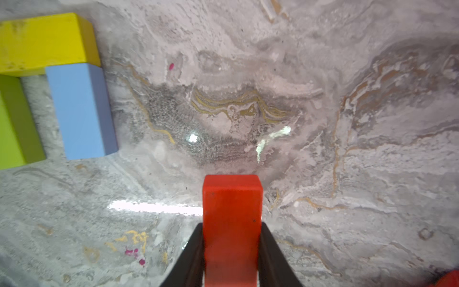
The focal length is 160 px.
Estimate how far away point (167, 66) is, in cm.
12.2
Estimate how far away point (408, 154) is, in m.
0.137
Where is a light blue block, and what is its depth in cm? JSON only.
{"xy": [77, 81], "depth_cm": 10.8}
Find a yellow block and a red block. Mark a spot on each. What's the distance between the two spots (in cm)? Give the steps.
Yellow block: at (40, 42), depth: about 10.5 cm
Red block: at (232, 193), depth: about 7.7 cm
Offset in the image plane: about 14.9 cm
Depth offset = 10.5 - 7.7 = 2.8 cm
Distance = sqrt(offset in the image plane^2 + depth offset^2) = sqrt(14.9^2 + 2.8^2) = 15.2 cm
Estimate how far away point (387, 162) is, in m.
0.138
